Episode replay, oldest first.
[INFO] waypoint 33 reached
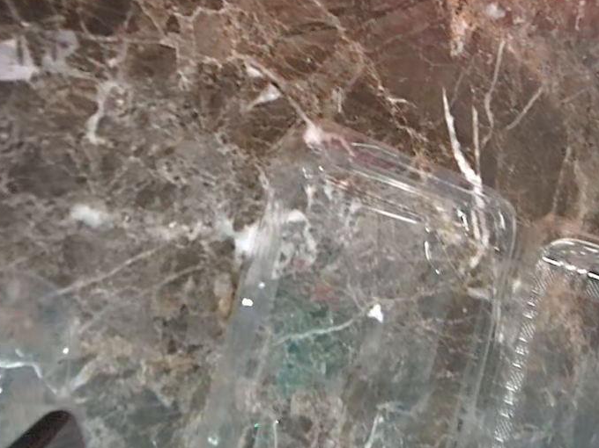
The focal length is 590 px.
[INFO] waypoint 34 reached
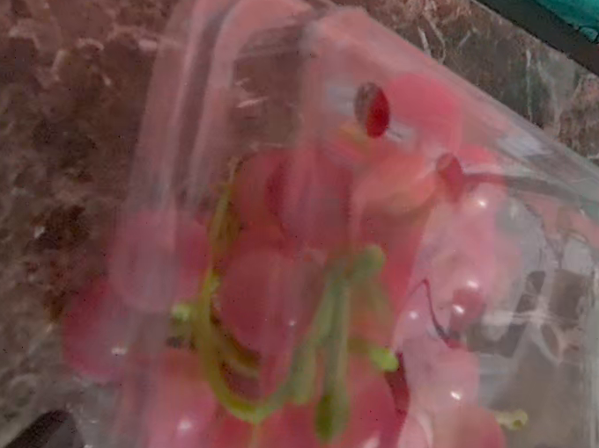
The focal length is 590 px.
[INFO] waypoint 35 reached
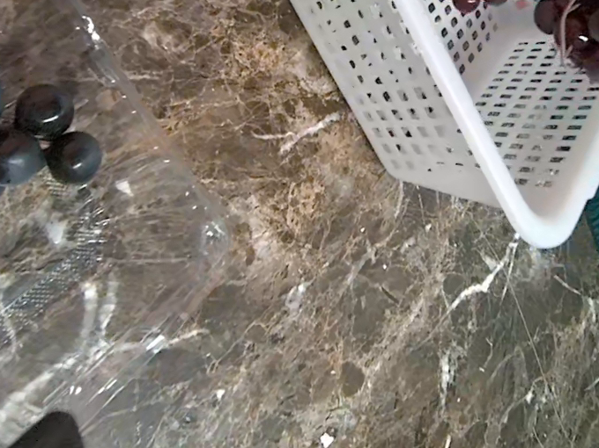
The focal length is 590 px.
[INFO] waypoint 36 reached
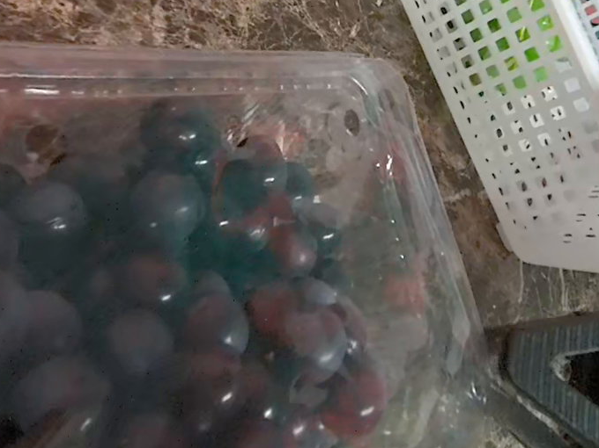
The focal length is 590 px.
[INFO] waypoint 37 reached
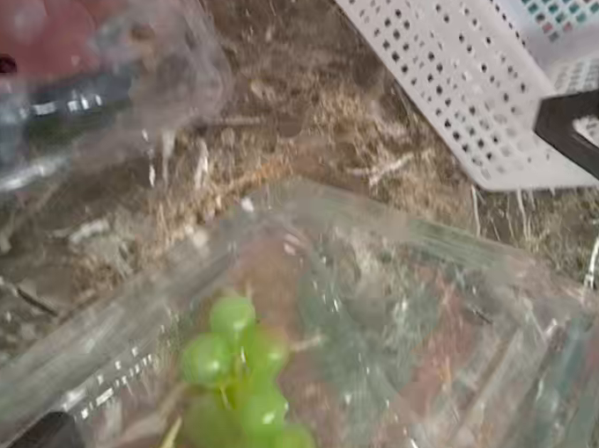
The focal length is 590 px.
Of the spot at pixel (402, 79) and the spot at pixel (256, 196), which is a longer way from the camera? the spot at pixel (402, 79)
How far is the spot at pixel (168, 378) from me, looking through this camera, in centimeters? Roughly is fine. ~26 centimeters
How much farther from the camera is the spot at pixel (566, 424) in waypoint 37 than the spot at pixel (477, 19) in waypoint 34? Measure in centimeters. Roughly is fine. 13 centimeters
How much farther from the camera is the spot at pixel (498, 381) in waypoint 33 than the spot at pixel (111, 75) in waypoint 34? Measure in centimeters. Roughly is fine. 17 centimeters
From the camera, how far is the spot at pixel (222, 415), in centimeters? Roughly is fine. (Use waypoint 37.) ~24 centimeters
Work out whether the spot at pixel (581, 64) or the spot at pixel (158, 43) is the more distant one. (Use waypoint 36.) the spot at pixel (581, 64)
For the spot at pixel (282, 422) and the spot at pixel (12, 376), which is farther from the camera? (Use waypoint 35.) the spot at pixel (282, 422)
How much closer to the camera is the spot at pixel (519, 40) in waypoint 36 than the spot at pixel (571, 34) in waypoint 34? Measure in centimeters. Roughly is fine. 7 centimeters
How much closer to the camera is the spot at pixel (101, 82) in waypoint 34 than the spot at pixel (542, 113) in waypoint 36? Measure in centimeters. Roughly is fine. 16 centimeters
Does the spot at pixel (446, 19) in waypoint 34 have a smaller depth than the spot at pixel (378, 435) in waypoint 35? yes
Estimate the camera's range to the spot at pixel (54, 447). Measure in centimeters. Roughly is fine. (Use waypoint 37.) ~10 centimeters
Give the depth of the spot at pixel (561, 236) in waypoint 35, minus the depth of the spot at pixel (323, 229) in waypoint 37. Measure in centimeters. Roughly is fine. -5 centimeters
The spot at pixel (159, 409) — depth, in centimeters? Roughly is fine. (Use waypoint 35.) ~27 centimeters
